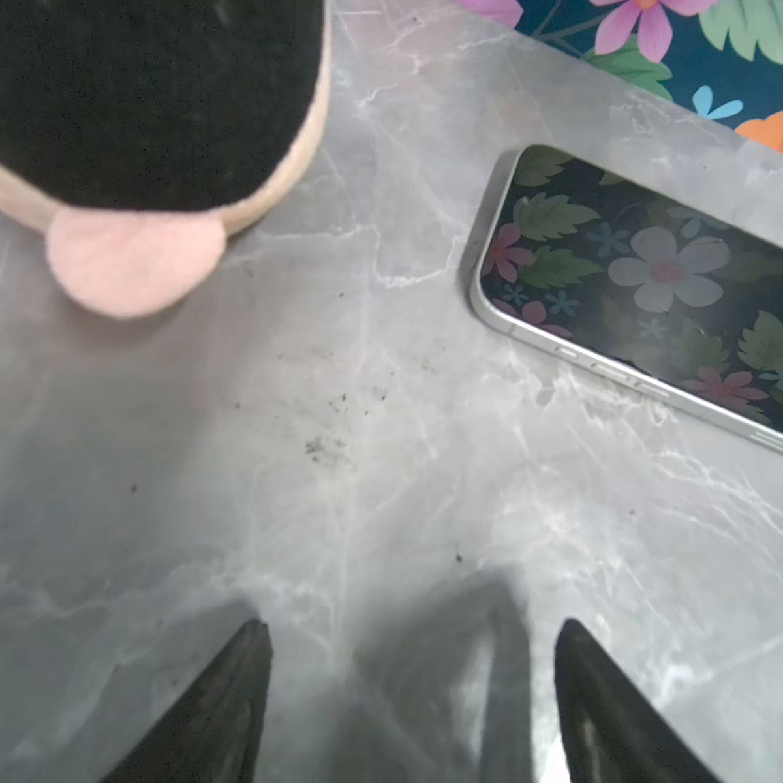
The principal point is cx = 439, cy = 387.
**State the position of the phone relative to the fingertips of the gripper as x, y, z values in centimetres, with the camera axes being x right, y down, z forward.**
(9.1, -7.7, 4.6)

**What is the position of the doll relative to the gripper's fingertip point, as x, y, z in centimetres with camera axes x right, y down, z forward?**
(-5.4, -9.5, -2.4)

